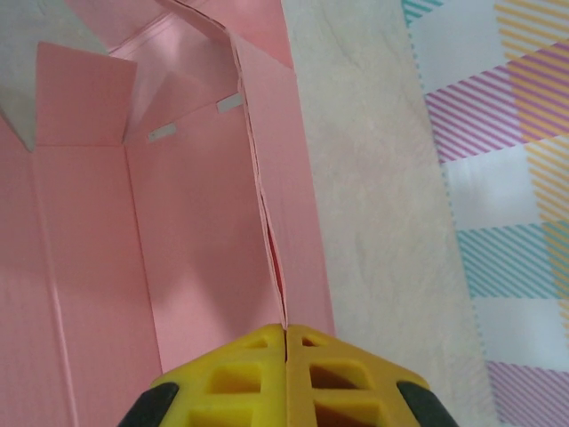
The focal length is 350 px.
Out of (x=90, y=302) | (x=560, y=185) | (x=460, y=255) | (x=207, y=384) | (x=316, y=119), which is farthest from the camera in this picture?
(x=460, y=255)

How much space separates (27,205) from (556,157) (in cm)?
43.6

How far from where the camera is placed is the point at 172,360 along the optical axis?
17.3 centimetres

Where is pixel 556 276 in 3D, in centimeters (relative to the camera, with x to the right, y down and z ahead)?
(29.6, 6.6, 37.1)

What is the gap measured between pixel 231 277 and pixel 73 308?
0.229 feet

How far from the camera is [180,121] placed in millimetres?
162

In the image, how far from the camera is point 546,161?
1.158ft

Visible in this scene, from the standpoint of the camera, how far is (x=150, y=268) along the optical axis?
0.175 meters

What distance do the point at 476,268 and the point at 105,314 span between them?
0.421 meters

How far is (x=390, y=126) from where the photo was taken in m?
0.347

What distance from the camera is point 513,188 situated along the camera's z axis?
380 millimetres

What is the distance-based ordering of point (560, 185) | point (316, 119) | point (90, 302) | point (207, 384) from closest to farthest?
point (207, 384)
point (90, 302)
point (316, 119)
point (560, 185)

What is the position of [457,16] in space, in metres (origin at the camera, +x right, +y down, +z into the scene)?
(0.194, -0.217, 0.378)

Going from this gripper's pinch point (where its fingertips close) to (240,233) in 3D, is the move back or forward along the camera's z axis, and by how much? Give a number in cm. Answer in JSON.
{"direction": "forward", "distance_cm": 5.8}

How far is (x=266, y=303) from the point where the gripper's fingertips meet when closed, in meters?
0.053

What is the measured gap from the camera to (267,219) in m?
0.096

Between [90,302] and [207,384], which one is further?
[90,302]

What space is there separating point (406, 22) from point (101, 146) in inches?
15.30

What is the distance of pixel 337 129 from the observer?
291mm

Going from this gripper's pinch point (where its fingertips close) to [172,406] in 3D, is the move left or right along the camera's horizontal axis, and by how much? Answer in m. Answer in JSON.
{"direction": "left", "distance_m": 0.019}

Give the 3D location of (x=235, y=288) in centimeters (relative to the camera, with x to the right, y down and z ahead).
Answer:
(-2.0, 3.2, 15.3)

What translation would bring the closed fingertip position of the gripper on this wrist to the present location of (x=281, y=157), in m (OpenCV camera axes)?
(-0.001, -0.052, 0.012)

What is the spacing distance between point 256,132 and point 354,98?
0.799 ft

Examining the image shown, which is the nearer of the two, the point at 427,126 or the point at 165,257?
the point at 165,257

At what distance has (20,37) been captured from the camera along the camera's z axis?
153 mm

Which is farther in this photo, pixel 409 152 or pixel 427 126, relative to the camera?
pixel 427 126

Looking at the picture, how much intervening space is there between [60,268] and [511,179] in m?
0.421
